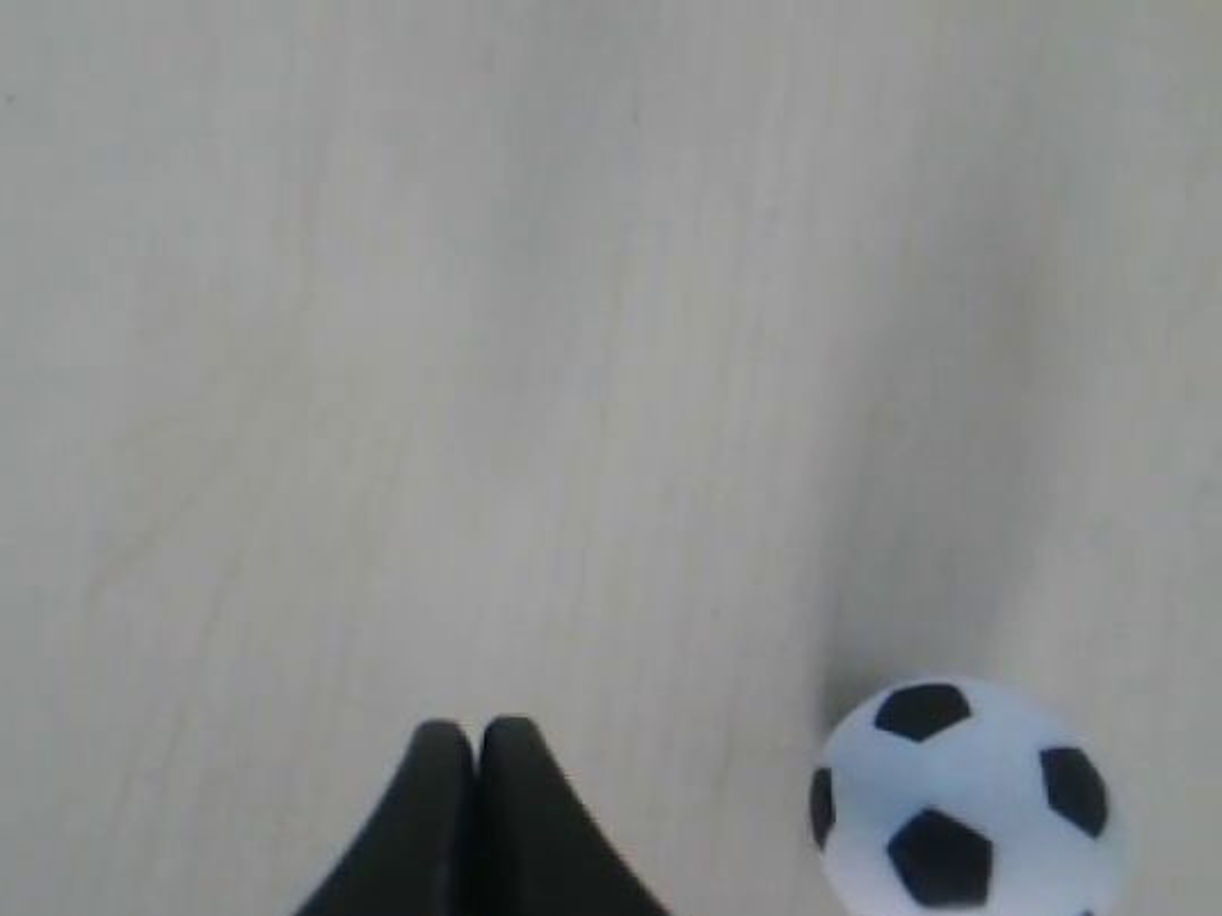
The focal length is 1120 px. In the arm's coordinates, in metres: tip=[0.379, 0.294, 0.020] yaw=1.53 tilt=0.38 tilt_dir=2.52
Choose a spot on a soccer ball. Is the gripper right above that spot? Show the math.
Soccer ball: pixel (965, 828)
Going straight down, the gripper lands at: (440, 744)
Error right in the picture ~ 0.052 m
Error up in the picture ~ -0.003 m
Picture right, in the arm's axes = (cos(yaw), sin(yaw)) = (cos(1.53), sin(1.53)) = (0.041, 0.999)
Picture up, in the arm's axes = (-sin(yaw), cos(yaw)) = (-0.999, 0.041)
Move = error right * picture right + error up * picture up = 0.052 * (0.041, 0.999) + (-0.003) * (-0.999, 0.041) = (0.005, 0.052) m
Target = tip + move = (0.379, 0.294) + (0.005, 0.052) = (0.384, 0.346) m
Length of the move = sqrt(0.005**2 + 0.052**2) = 0.052 m
Lined up (within 0.02 m)? 0.052 >= 0.02, so no
